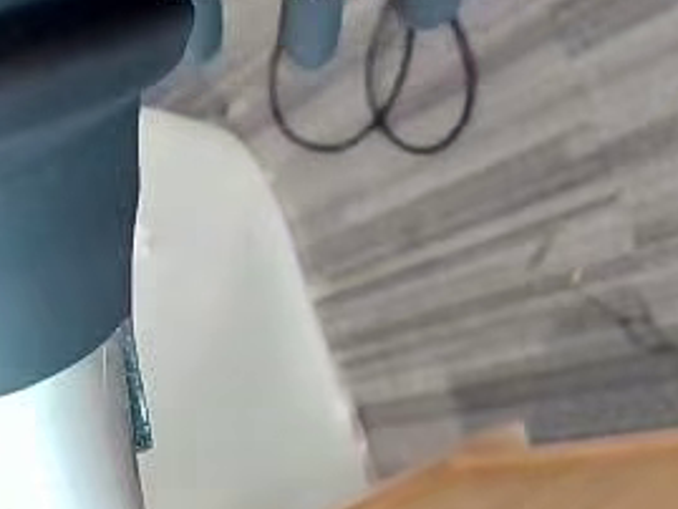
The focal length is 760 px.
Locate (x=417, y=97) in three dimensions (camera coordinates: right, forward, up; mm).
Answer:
(75, 798, 159)

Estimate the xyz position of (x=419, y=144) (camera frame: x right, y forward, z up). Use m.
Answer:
(0.078, 0.804, 0.112)

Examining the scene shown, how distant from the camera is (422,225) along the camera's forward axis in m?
0.816

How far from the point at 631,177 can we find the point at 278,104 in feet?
1.337

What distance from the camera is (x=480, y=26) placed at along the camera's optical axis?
2.440 feet

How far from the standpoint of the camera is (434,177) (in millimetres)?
799

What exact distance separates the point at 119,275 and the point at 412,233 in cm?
76.9

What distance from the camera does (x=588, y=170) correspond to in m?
0.701

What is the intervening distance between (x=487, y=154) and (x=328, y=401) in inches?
12.78

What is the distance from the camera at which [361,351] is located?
35.13 inches

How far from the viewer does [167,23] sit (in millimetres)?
56

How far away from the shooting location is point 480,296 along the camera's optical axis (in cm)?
78.6

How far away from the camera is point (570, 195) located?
2.343 feet

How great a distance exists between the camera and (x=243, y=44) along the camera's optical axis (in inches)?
37.29

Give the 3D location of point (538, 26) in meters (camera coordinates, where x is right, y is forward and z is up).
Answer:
(0.168, 0.710, 0.199)
